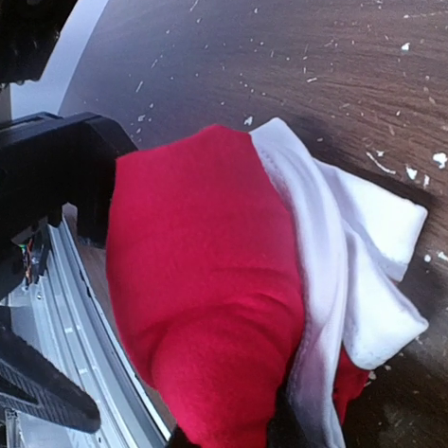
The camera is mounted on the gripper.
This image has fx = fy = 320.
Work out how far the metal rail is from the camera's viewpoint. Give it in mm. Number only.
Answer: 227
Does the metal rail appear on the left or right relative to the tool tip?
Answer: left
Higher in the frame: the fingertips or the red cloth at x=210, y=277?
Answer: the red cloth at x=210, y=277
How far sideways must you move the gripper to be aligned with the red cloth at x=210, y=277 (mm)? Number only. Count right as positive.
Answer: -7
